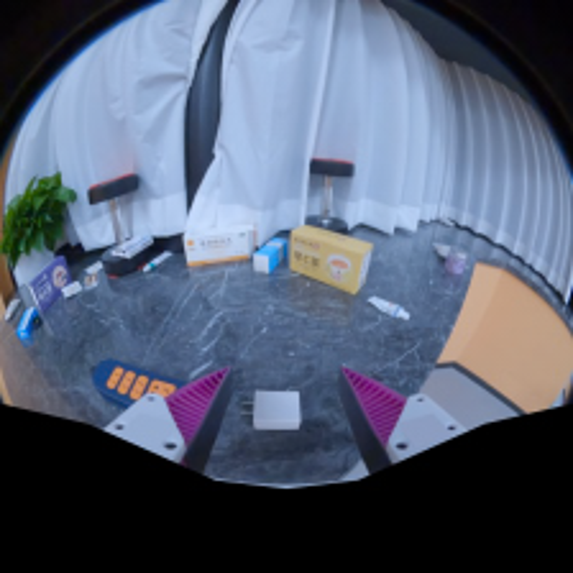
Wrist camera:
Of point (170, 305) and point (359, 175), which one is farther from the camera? Point (359, 175).
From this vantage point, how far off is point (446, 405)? 38.9 inches.
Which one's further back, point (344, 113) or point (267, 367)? Point (344, 113).
